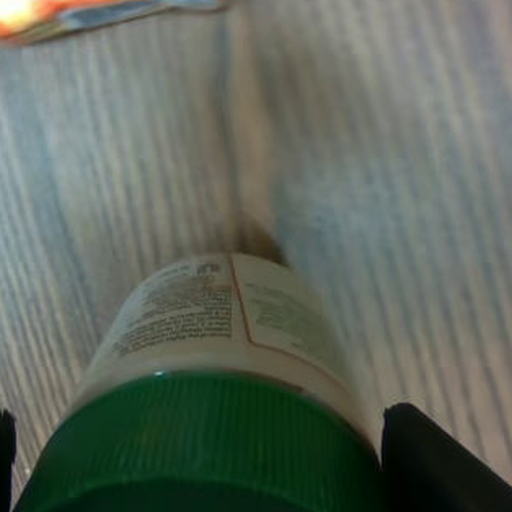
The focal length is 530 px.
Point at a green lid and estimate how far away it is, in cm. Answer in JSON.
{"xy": [201, 454], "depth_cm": 7.3}
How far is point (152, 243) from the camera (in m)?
0.182
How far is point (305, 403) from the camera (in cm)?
8.6
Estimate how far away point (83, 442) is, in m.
0.079
